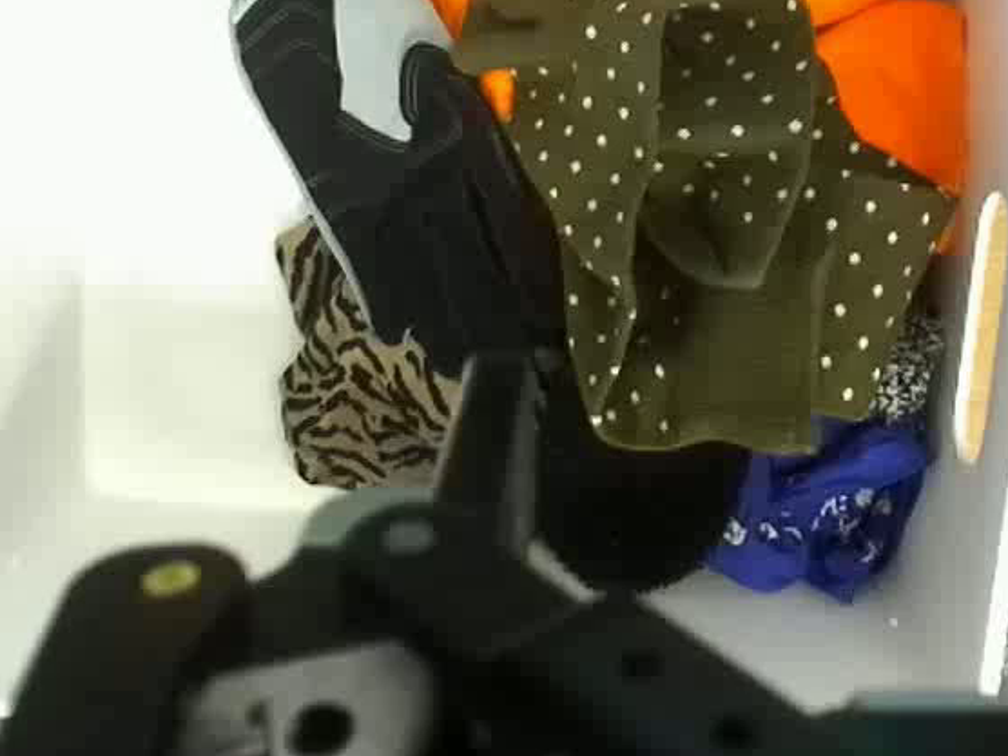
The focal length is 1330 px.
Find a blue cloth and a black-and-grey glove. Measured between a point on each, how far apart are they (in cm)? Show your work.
Blue cloth: at (827, 513), depth ≈ 53.8 cm
Black-and-grey glove: at (388, 156), depth ≈ 52.7 cm
Difference across the image ≈ 22.7 cm
Depth difference = 53.8 - 52.7 = 1.1 cm
Total distance = √(difference across the image² + depth difference²) = √(22.7² + 1.1²) = 22.7 cm
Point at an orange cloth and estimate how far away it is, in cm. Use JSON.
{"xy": [900, 89], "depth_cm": 50.7}
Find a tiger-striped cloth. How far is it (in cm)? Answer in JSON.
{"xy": [356, 385], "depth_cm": 55.6}
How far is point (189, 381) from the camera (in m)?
0.597
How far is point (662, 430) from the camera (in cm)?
49.8
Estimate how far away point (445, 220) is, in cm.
52.4
